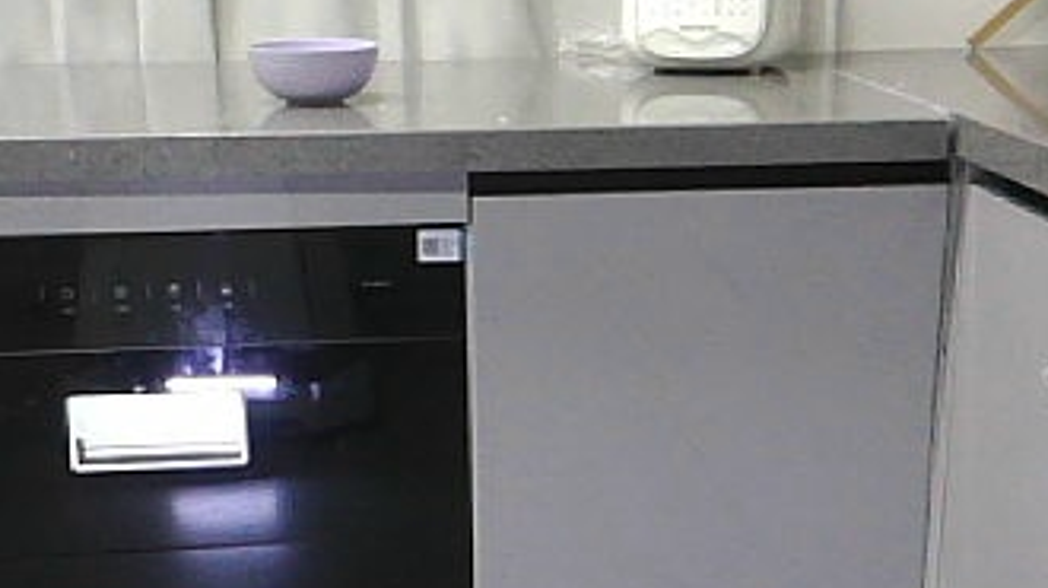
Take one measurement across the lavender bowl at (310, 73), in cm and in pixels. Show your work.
True size ≈ 11.7 cm
Edge pixels: (252, 73), (373, 73)
Apparent size = 373 - 252 = 121 px
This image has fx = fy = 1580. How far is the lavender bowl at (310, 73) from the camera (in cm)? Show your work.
Depth = focal length × true size / apparent size = 1580 × 11.7 / 121 = 152.8 cm
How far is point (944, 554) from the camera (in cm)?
156.3
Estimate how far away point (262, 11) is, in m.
2.007
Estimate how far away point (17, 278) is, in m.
1.432
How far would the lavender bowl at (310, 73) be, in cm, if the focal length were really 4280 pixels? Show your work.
Depth = focal length × true size / apparent size = 4280 × 11.7 / 121 = 413.9 cm
